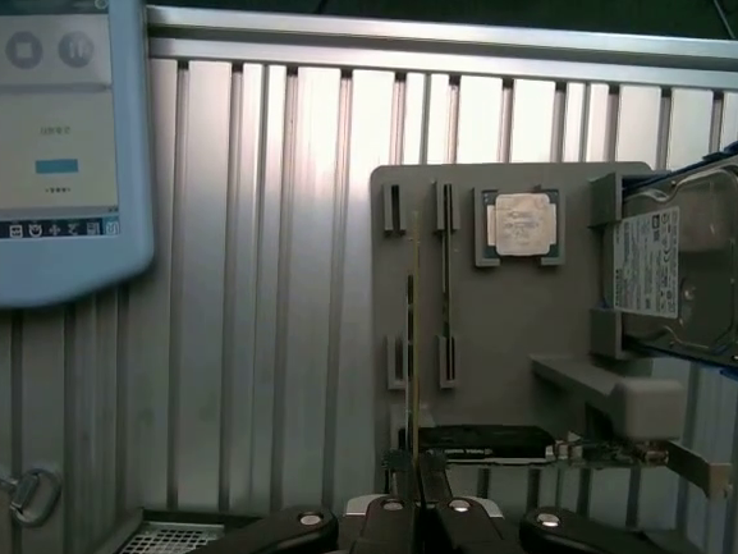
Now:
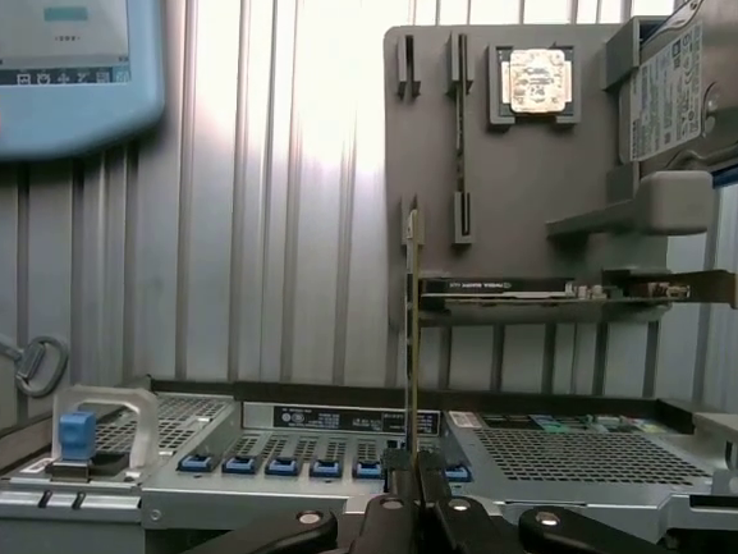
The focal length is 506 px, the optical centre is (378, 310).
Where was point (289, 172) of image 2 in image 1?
[278, 306]
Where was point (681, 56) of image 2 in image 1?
[660, 232]
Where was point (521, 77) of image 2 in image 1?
[506, 221]
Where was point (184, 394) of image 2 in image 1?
[176, 524]
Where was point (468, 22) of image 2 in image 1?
[454, 160]
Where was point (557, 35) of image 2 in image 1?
[541, 175]
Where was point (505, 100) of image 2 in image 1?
[491, 243]
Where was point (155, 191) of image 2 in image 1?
[146, 327]
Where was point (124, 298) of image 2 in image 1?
[117, 430]
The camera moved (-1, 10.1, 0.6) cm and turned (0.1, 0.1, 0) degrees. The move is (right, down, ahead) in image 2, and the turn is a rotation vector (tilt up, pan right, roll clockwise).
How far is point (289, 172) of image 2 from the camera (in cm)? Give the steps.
Same point in image 1: (278, 306)
Lens distortion: small
Without the rotation = (278, 306) rotated by (-0.1, -0.1, 0) degrees = (277, 307)
Shift in y = 307 - 172 = 135 px
Pixels from centre = 307 - 310 = -3 px
Depth = (focal length × move down - pixels from centre × move ahead) / shift = (506 × 10.1 - (-3) × 0.6) / 135 = (5110.6 - (-1.8)) / 135 = 5112.4 / 135 = 37.9 cm
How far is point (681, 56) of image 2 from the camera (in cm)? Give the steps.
Same point in image 1: (660, 232)
Lens distortion: small
Without the rotation = (660, 232) rotated by (-0.1, -0.1, 0) degrees = (659, 233)
Shift in y = 233 - 56 = 177 px
Pixels from centre = 233 - 310 = -77 px
Depth = (focal length × move down - pixels from centre × move ahead) / shift = (506 × 10.1 - (-77) × 0.6) / 177 = (5110.6 - (-46.2)) / 177 = 5156.8 / 177 = 29.1 cm
